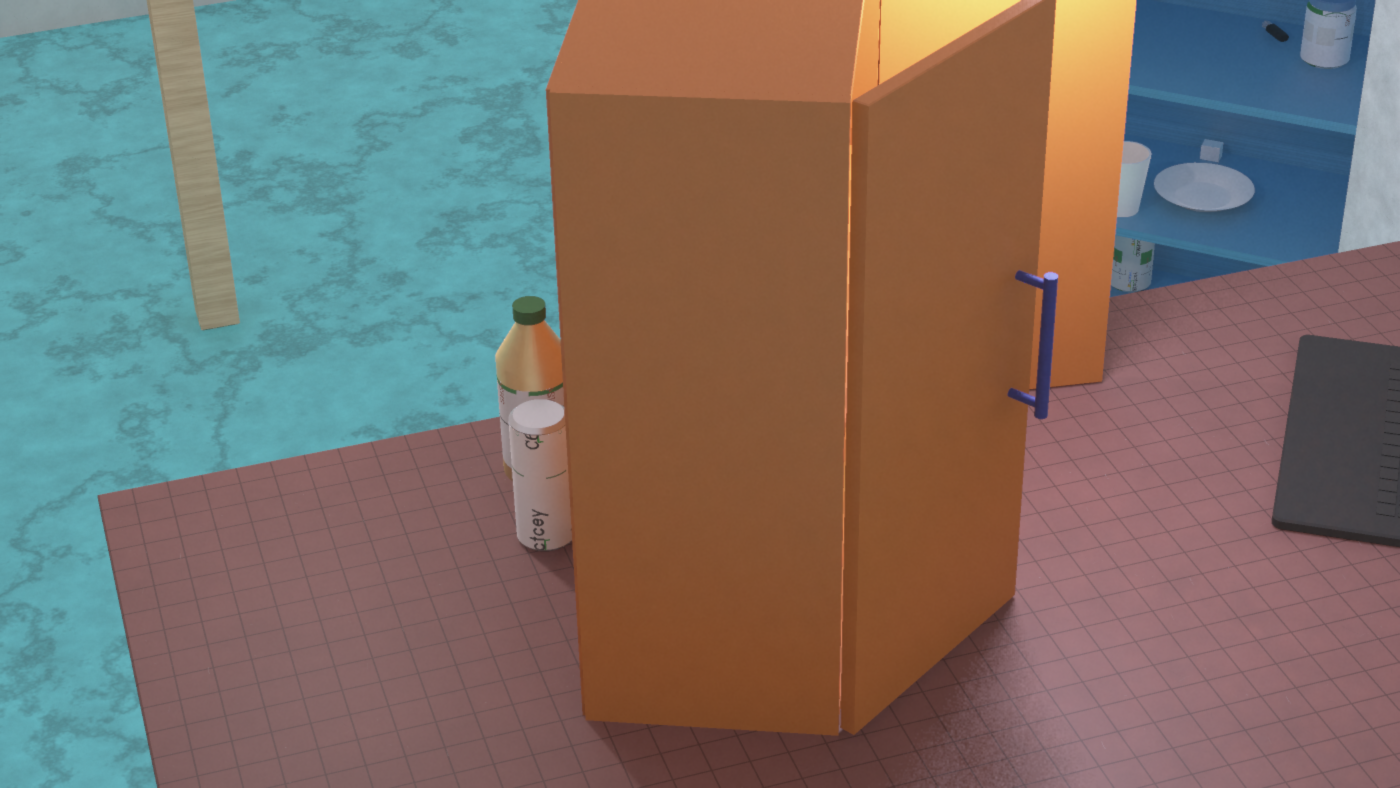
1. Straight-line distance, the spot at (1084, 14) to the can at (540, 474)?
Roughly 2.1 feet
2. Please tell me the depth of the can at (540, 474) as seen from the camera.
Roughly 6.9 feet
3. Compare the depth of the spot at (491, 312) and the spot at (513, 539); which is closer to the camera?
The spot at (513, 539)
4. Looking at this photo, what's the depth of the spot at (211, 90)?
Roughly 15.4 feet
